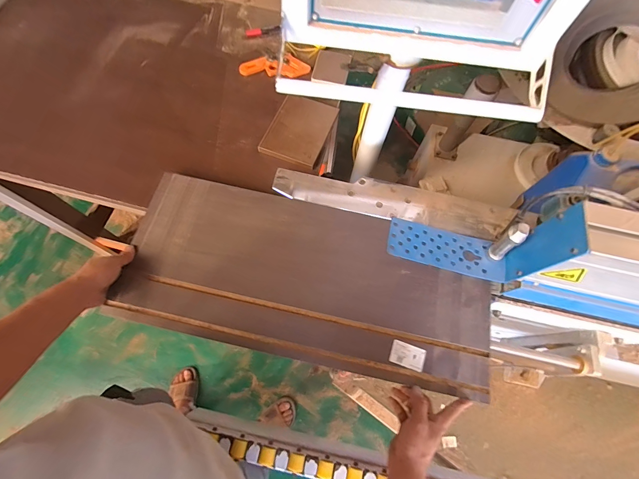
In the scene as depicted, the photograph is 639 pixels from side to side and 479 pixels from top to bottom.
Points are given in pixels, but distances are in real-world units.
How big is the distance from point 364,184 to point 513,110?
0.990ft

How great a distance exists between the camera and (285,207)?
66.2 centimetres

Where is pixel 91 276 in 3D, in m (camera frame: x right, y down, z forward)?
(-0.370, 0.060, 0.500)

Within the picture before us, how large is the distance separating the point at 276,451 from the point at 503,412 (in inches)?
49.26

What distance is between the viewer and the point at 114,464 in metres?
0.296

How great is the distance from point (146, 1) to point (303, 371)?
1.443 meters

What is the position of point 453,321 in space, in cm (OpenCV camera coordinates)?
(25.8, 15.9, 59.4)

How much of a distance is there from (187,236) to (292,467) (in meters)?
0.459

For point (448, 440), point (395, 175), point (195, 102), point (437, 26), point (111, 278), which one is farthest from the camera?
point (395, 175)

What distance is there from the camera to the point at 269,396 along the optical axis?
1302 millimetres

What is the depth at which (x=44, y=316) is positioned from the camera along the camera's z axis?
1.446ft

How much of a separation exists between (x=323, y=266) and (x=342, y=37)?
41.0 cm

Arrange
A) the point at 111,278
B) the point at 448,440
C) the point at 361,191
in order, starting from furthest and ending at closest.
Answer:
the point at 448,440 → the point at 361,191 → the point at 111,278

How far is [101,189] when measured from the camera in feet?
2.184

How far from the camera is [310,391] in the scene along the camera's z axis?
1.324 meters

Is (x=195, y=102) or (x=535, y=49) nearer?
(x=535, y=49)

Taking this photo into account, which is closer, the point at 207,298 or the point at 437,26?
the point at 437,26

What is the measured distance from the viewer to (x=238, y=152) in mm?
748

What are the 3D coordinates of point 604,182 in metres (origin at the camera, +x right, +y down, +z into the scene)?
(0.658, -0.131, 0.711)

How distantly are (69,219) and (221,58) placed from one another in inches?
35.68

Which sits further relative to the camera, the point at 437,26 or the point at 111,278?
the point at 111,278

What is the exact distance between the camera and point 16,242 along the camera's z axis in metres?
1.468

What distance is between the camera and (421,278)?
2.019ft
